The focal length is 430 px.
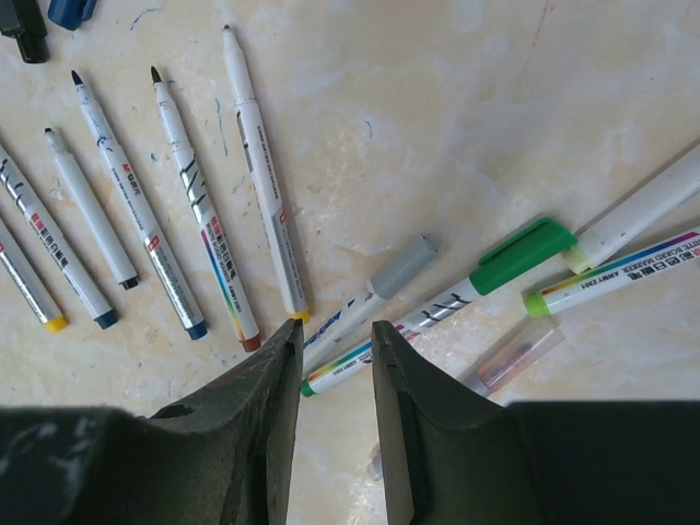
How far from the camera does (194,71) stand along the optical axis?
0.183 metres

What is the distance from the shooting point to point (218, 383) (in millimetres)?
90

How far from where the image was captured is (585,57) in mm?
151

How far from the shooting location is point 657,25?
0.470 feet

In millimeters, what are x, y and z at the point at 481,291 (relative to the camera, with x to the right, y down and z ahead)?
(54, 10, 175)

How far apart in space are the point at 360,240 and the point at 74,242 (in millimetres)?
155

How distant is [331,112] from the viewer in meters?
0.176

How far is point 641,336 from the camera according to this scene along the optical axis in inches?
6.94

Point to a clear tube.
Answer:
(514, 354)

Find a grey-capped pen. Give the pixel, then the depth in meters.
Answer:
(401, 266), 0.184 meters

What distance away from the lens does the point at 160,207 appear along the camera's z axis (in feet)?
0.682

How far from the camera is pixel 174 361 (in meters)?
0.236

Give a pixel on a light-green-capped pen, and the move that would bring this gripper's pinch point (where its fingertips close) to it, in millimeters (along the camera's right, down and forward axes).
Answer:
[613, 275], offset (104, -17, 13)

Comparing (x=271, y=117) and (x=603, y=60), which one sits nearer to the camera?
(x=603, y=60)

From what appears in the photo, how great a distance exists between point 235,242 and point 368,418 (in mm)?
111

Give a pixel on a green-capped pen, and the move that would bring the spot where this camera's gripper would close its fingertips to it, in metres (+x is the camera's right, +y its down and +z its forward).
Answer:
(524, 255), offset (0.072, -0.024, 0.019)

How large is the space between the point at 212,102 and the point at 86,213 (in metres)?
0.086

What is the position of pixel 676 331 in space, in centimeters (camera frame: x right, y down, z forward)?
(13.3, 2.7, 17.3)

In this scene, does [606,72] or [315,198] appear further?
[315,198]

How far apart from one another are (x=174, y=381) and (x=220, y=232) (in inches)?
3.89

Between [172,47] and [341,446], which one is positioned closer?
[172,47]
